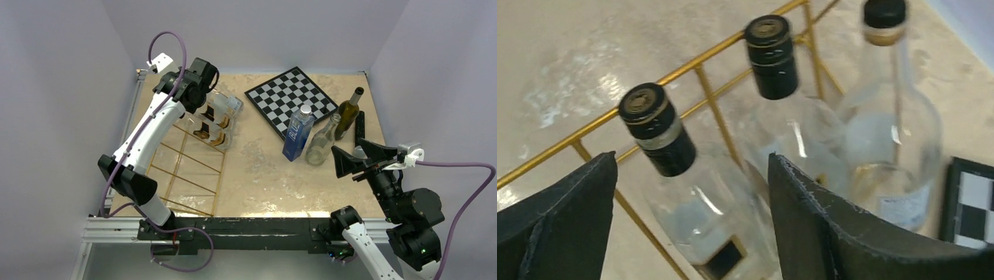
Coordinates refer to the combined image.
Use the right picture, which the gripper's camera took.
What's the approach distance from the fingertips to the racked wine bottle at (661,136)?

~4.6 cm.

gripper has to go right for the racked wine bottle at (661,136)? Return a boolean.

False

